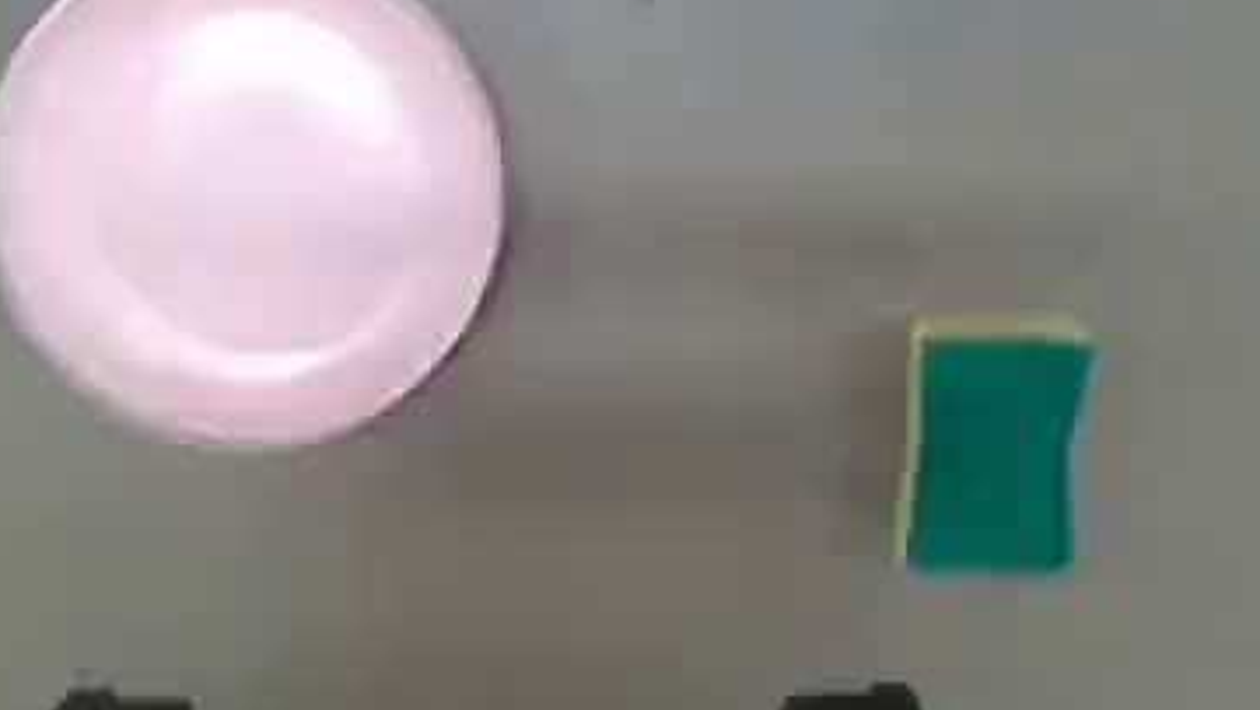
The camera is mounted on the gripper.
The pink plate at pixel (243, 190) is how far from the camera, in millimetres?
Roughly 538 millimetres.

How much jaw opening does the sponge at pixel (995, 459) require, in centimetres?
Around 7 centimetres, I'd say.

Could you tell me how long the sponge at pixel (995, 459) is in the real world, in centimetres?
Around 10 centimetres long.

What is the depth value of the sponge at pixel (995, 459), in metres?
It's about 0.54 metres away.

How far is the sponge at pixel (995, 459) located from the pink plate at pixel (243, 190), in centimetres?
32 centimetres or so.

